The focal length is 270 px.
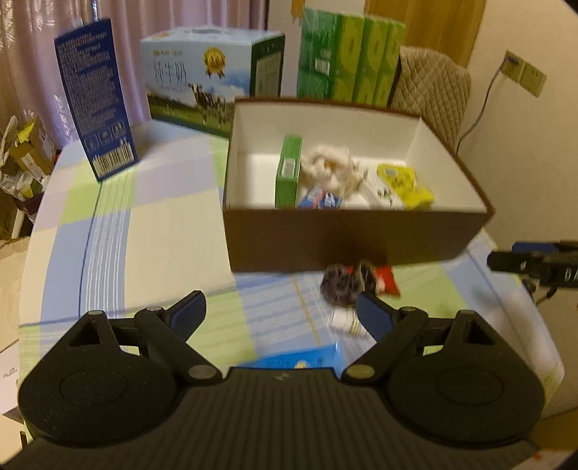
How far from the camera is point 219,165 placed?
0.449 m

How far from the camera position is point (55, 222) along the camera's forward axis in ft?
1.145

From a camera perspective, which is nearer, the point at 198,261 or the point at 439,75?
the point at 198,261

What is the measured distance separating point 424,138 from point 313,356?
0.401 metres

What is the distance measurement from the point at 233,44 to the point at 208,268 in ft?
1.111

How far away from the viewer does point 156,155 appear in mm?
457

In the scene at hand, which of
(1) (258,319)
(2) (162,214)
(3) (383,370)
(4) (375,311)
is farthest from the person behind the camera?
(2) (162,214)

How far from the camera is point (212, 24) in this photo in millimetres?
945

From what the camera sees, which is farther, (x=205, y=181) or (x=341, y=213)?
(x=205, y=181)

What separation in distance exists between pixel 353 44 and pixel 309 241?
380 mm

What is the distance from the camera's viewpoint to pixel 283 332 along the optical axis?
0.299 m

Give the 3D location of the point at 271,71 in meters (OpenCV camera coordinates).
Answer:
(-0.030, -0.292, 0.425)

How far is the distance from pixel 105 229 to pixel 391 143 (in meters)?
0.516

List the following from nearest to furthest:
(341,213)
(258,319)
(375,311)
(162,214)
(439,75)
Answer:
(375,311) → (341,213) → (258,319) → (162,214) → (439,75)

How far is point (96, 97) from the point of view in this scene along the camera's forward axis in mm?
291

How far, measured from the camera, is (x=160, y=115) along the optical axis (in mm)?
514

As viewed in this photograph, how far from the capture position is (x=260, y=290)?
12.62 inches

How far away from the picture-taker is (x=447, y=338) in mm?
72

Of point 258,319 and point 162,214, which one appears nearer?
point 258,319

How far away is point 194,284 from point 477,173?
0.967 m

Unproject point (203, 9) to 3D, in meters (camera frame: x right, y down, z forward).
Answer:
(-0.384, -1.021, 0.871)

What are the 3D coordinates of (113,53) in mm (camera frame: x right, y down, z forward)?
(-252, -262, 264)

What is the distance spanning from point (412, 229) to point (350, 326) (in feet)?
0.415
